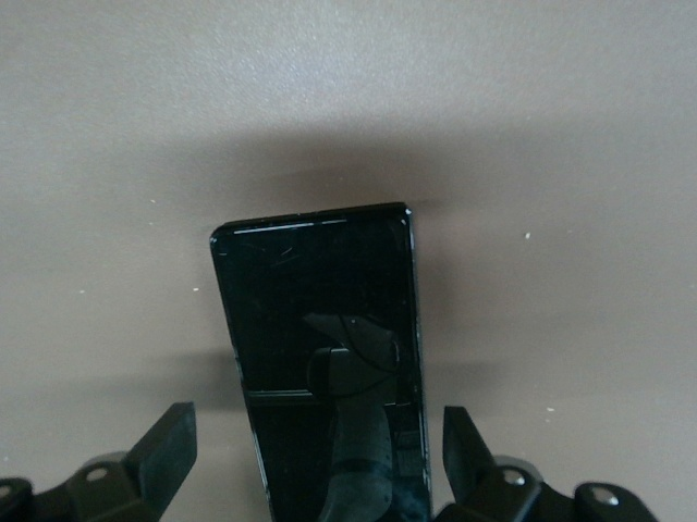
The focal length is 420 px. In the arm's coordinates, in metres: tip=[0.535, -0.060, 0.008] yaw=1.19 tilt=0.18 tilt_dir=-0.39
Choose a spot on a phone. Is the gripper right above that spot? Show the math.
Phone: at (322, 369)
Where the gripper would land: (323, 415)
Error right in the image: about 0.001 m
Error up in the image: about 0.022 m
Image right, in the arm's axes = (cos(yaw), sin(yaw)) = (cos(1.19), sin(1.19)) = (0.372, 0.928)
Image up, in the arm's axes = (-sin(yaw), cos(yaw)) = (-0.928, 0.372)
Move = error right * image right + error up * image up = 0.001 * (0.372, 0.928) + 0.022 * (-0.928, 0.372) = (-0.020, 0.009) m
Goal = tip + move = (0.535, -0.060) + (-0.020, 0.009) = (0.515, -0.051) m
Distance to move = sqrt((-0.020)^2 + 0.009^2) = 0.022 m
Lined up (within 0.02 m)? 0.022 >= 0.02, so no
